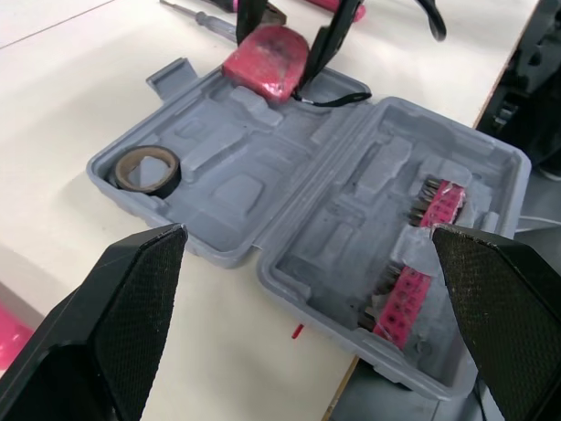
Compute the depth of the spot at pixel [167, 68] in camera coordinates. Report lengths in millimeters. A rough figure will do. Answer: 265 mm
Tell me how far it is between the spot at pixel [266, 324] and the spot at pixel [550, 308]. Report lengths in millimeters. A rough figure will do. Answer: 143 mm
How far would I have to move to get from the spot at pixel [262, 138] to the spot at pixel [167, 68] in a straight line (millimeters)? A rough figure will do. Answer: 89 mm
From where the camera sits, does the spot at pixel [550, 308] lie nearer than the spot at pixel [262, 138]? Answer: yes
If you stretched a string from the spot at pixel [337, 179] straight to the spot at pixel [56, 169], how long would it be (millimeters)? A rough figure will do. Answer: 189 mm
